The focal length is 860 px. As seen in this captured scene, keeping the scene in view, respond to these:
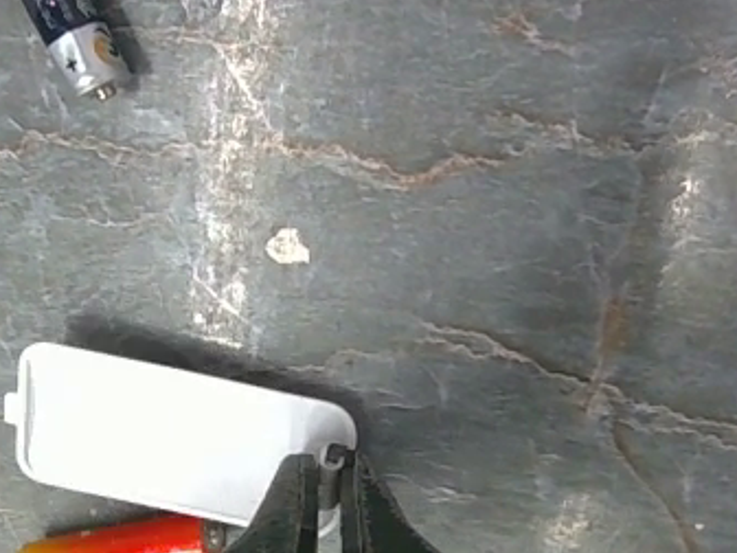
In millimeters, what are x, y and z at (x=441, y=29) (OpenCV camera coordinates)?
(11, -36, 130)

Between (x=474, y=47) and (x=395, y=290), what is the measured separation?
3.9 cm

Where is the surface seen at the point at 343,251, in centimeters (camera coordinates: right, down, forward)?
(-0.4, -0.4, 14.1)

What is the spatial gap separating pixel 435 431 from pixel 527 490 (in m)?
0.019

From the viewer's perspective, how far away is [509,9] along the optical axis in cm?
12.7

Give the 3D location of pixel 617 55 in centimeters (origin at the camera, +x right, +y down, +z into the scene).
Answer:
(3.5, -3.1, 12.6)

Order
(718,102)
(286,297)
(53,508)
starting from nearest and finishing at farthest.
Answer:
(718,102), (286,297), (53,508)

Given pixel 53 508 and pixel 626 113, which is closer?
pixel 626 113

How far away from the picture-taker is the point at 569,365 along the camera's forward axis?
5.44 inches

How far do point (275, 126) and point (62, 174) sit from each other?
39 millimetres

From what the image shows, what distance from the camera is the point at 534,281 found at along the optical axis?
0.136 m

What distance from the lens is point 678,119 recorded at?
12.6 cm

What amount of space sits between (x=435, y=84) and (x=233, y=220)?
1.55 inches

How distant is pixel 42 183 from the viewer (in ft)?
0.489

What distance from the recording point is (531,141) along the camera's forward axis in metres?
0.131

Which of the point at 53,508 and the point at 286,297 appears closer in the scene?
the point at 286,297

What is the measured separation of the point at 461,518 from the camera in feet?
0.489

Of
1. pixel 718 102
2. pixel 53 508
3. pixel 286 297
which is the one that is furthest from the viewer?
pixel 53 508

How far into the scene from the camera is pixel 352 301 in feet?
0.469

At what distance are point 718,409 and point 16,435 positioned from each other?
12.8 centimetres

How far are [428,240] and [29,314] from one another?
7.6 centimetres

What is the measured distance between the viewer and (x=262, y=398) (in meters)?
0.149

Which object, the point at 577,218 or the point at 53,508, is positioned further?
the point at 53,508
